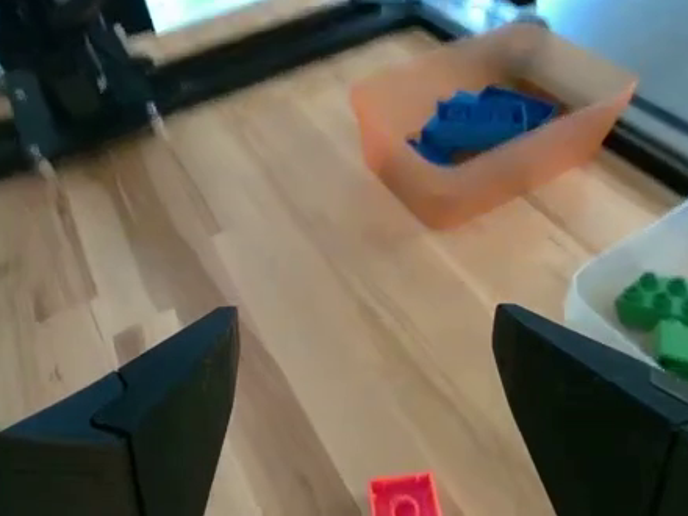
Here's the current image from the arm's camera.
what's the in-plane offset to the orange bin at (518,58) from the tool tip's line
Measure in centimeters. Count right and down as positive. [+16.3, -4.8]
offset fingertips→the red block, gripper frame, all three axes
Measure in centimeters. Positive means right and down and forward. [+2.8, +14.4, +8.7]
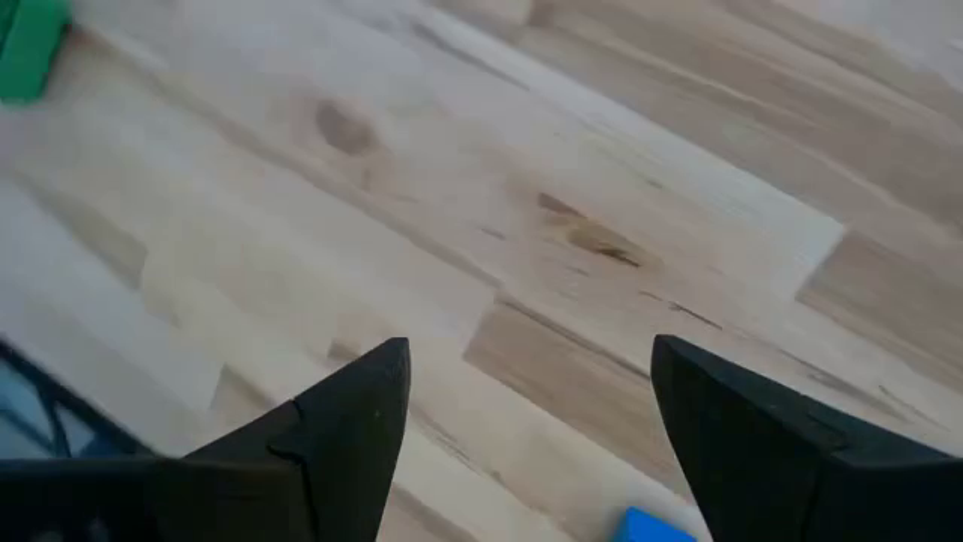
what's the in-plane offset to the green block from the tool tip's line
Measure in centimeters. Count right and down as positive. [-25.0, -7.8]
